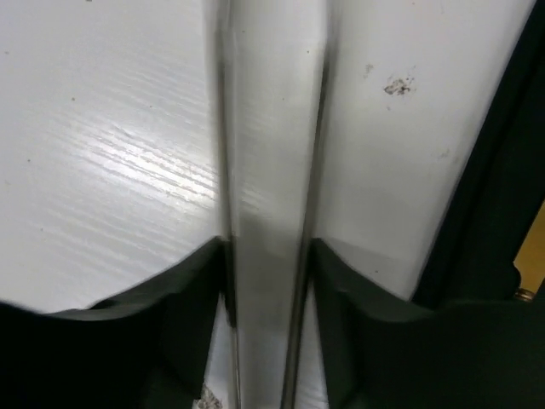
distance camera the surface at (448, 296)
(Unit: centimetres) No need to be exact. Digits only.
15
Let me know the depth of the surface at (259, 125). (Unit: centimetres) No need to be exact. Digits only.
15
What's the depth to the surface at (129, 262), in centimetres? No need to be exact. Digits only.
15
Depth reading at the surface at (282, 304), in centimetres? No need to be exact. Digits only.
15
